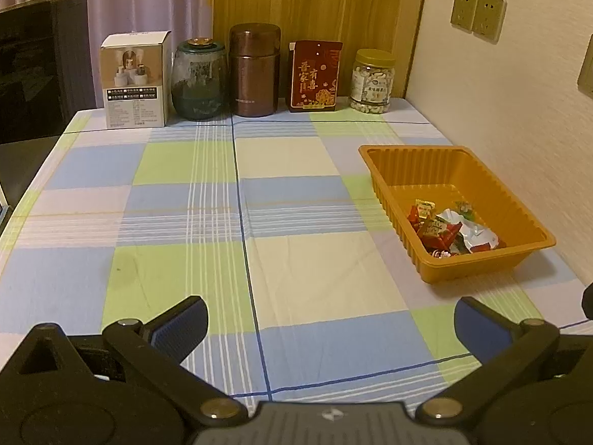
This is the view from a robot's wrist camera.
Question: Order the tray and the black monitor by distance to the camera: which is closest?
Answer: The tray.

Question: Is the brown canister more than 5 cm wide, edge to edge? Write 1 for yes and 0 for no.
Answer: 1

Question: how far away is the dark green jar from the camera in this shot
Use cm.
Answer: Approx. 71.2 cm.

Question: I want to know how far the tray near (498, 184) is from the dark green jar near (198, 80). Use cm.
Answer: Approx. 59.9 cm.

